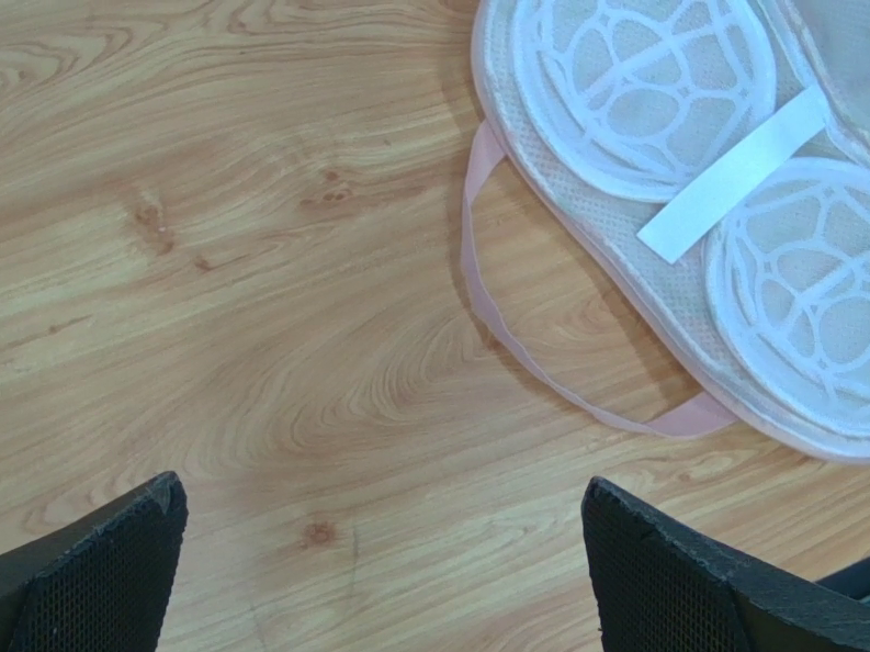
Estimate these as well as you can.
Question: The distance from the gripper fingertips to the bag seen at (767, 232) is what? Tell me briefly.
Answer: About 31.4 cm.

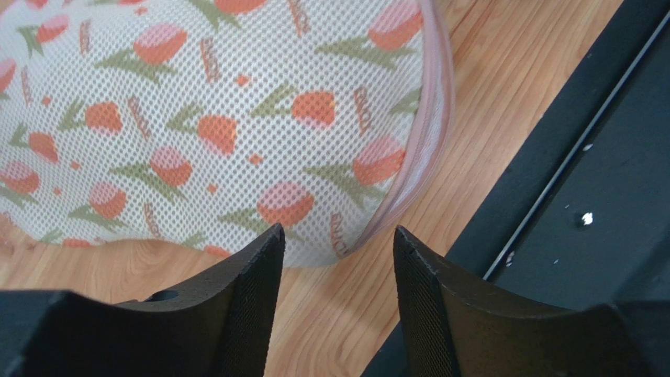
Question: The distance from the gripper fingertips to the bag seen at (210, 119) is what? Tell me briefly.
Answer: About 8.5 cm.

